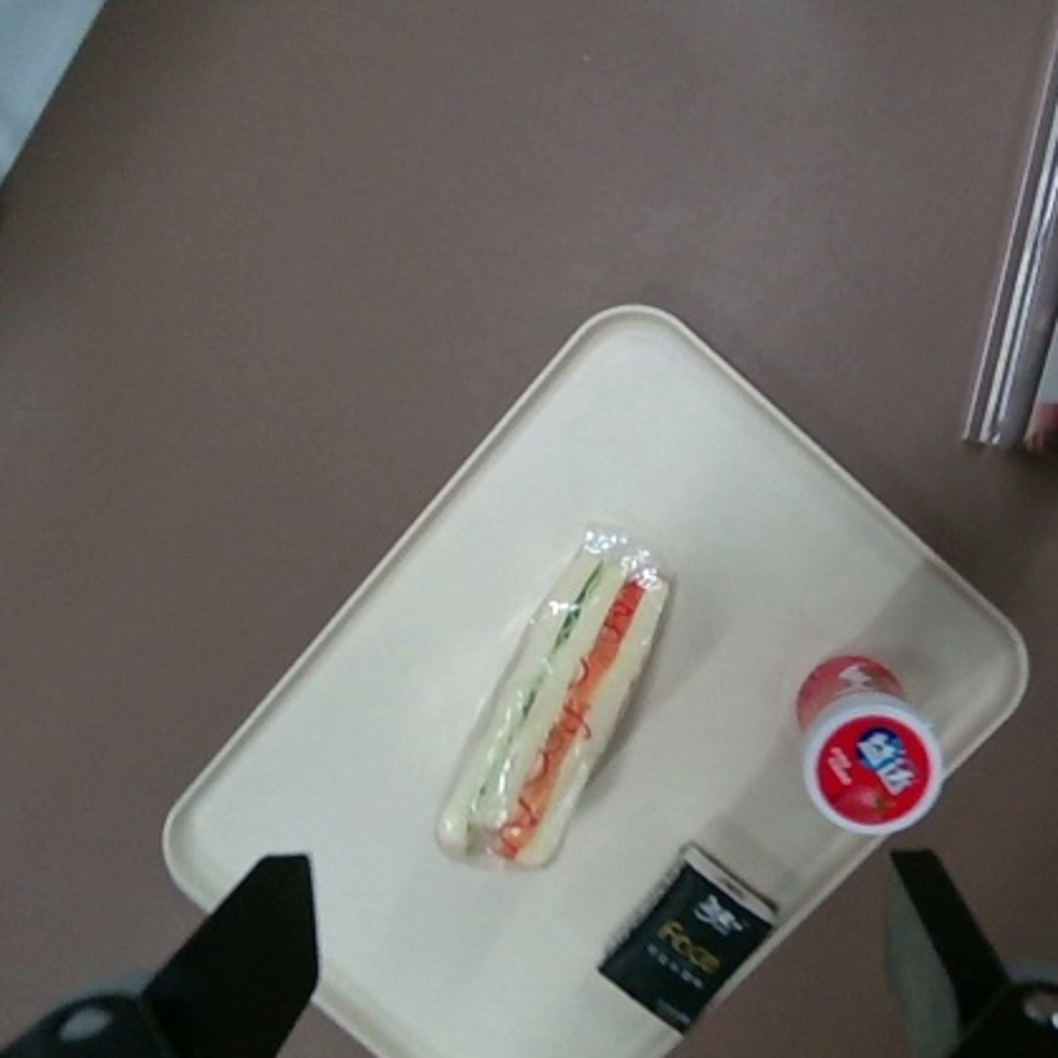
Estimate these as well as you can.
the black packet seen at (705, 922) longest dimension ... 7.4 cm
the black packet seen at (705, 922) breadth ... 5.1 cm
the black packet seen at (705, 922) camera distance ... 45.3 cm
